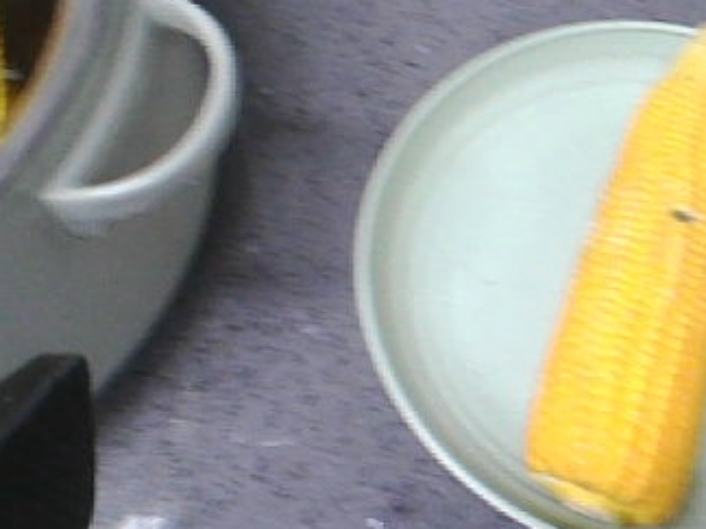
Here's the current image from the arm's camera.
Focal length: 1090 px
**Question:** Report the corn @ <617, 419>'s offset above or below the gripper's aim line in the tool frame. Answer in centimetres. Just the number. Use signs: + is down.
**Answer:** 11.1

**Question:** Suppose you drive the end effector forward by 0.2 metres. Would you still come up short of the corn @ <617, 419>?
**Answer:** Nope.

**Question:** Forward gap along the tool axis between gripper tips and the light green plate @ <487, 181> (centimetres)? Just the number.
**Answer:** 26.9

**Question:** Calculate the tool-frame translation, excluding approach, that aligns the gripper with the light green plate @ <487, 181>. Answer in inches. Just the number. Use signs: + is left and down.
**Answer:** -0.9, 3.0

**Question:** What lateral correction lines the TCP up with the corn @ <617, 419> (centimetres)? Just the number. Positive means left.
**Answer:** -5.6

